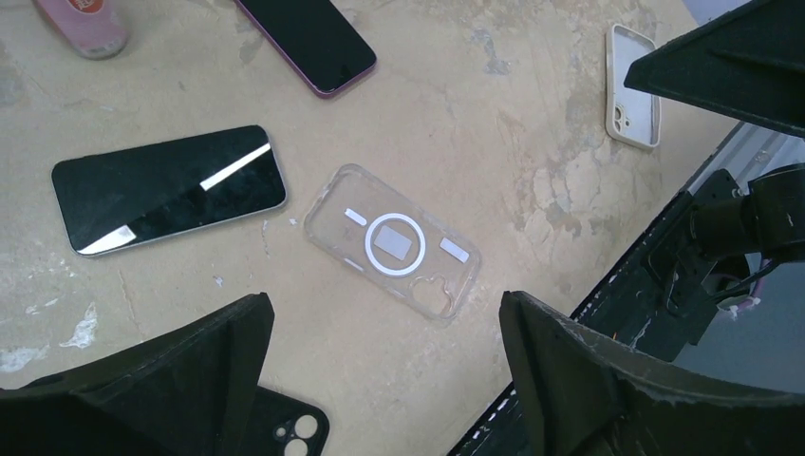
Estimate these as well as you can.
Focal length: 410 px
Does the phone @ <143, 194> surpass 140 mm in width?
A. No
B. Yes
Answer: A.
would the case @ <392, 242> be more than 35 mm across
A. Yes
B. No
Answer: A.
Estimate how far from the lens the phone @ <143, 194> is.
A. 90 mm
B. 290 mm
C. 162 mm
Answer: B.
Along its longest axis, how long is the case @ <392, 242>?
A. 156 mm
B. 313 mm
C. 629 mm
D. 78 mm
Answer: A.
